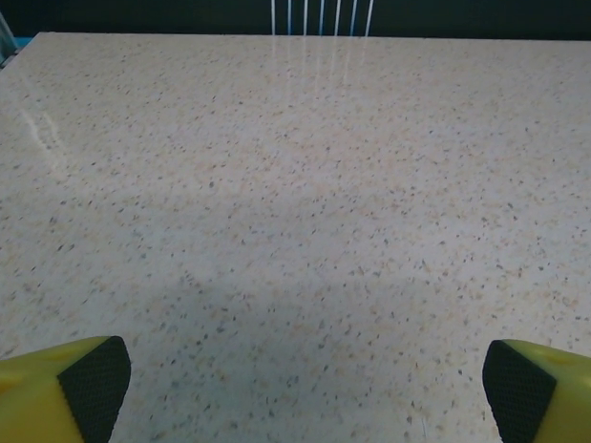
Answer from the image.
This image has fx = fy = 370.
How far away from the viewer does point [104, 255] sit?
I'd say 22.6 cm.
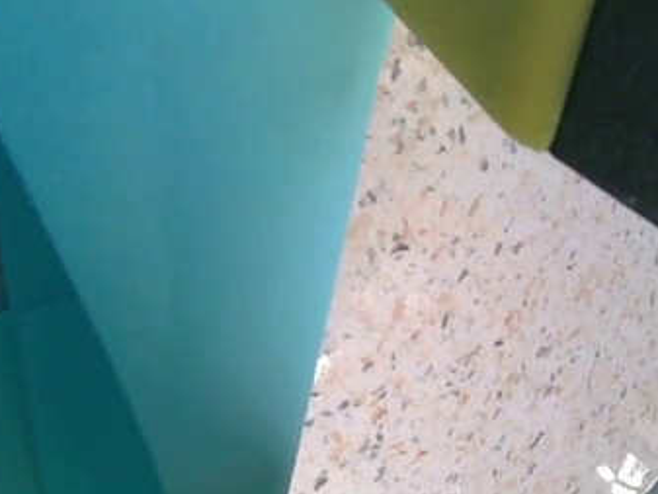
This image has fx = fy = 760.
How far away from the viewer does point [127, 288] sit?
I'd say 8.0 cm.
